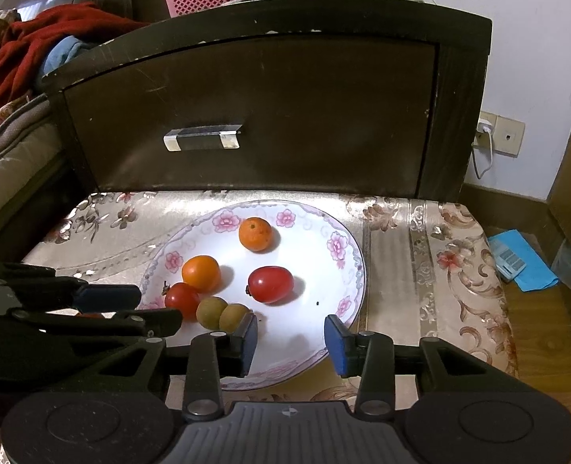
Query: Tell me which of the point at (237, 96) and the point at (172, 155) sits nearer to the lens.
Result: the point at (237, 96)
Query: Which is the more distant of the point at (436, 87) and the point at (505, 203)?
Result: the point at (505, 203)
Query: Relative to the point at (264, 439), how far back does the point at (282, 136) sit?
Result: 23.9 centimetres
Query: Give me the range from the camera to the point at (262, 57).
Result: 23.3 centimetres
